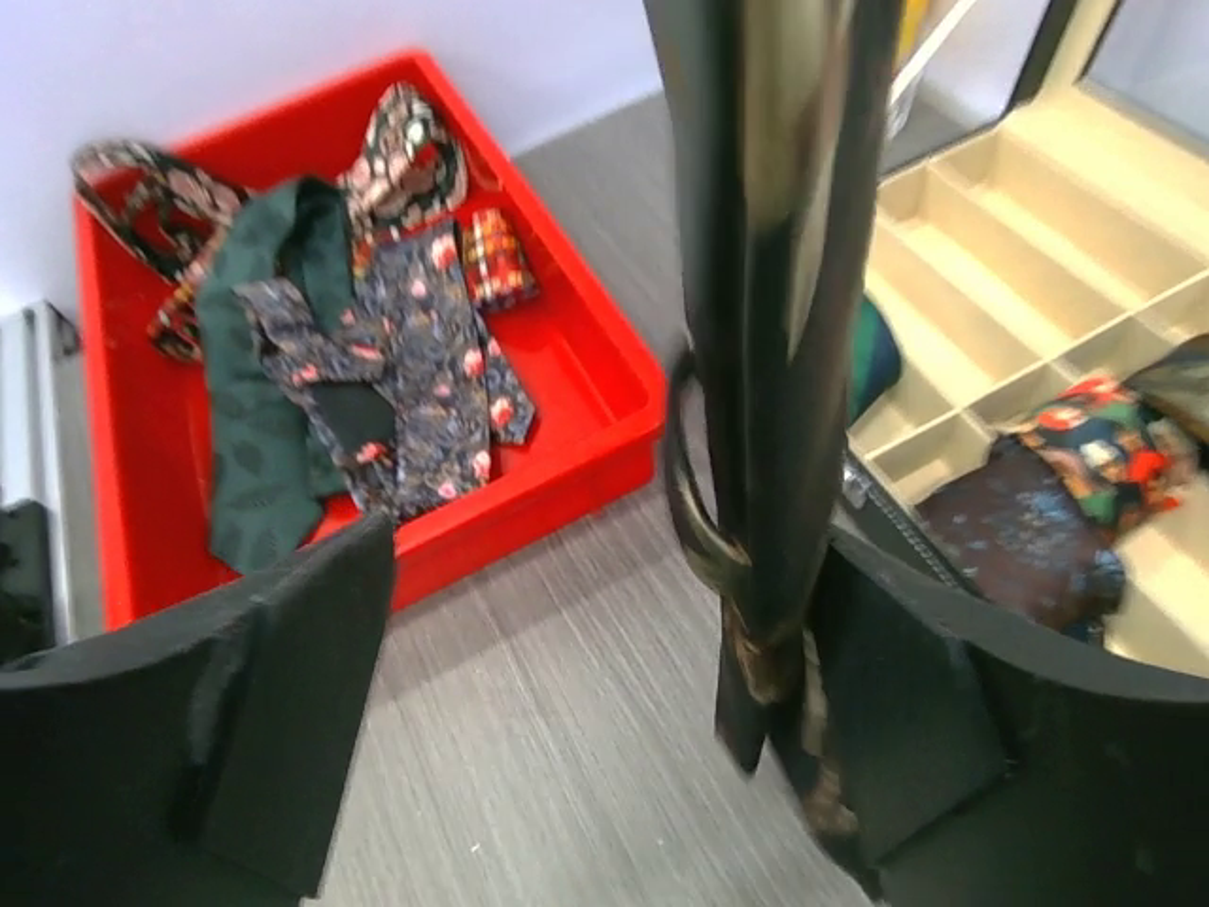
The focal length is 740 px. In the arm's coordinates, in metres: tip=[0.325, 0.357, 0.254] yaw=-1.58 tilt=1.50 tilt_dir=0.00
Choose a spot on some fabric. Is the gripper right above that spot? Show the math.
Fabric: at (412, 344)
Going straight down, the gripper lands at: (665, 788)
Gap right in the picture: about -0.155 m
Gap up in the picture: about 0.274 m
Picture right, in the arm's axes = (cos(yaw), sin(yaw)) = (cos(-1.58), sin(-1.58)) = (-0.009, -1.000)
Picture up, in the arm's axes = (-sin(yaw), cos(yaw)) = (1.000, -0.009)
Move = gap right * picture right + gap up * picture up = -0.155 * (-0.009, -1.000) + 0.274 * (1.000, -0.009) = (0.275, 0.153) m
Target = tip + move = (0.325, 0.357) + (0.275, 0.153) = (0.600, 0.510) m
Distance to move = sqrt(0.275^2 + 0.153^2) = 0.315 m
Lined up (within 0.02 m)? 0.315 >= 0.02, so no
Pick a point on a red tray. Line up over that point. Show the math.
Red tray: at (594, 378)
Going straight down, the gripper lands at: (665, 788)
Gap right in the picture: about -0.033 m
Gap up in the picture: about 0.237 m
Picture right, in the arm's axes = (cos(yaw), sin(yaw)) = (cos(-1.58), sin(-1.58)) = (-0.009, -1.000)
Picture up, in the arm's axes = (-sin(yaw), cos(yaw)) = (1.000, -0.009)
Move = gap right * picture right + gap up * picture up = -0.033 * (-0.009, -1.000) + 0.237 * (1.000, -0.009) = (0.237, 0.031) m
Target = tip + move = (0.325, 0.357) + (0.237, 0.031) = (0.562, 0.388) m
Distance to move = sqrt(0.237^2 + 0.031^2) = 0.239 m
Lined up to begin with (within 0.02 m)? 0.239 >= 0.02, so no
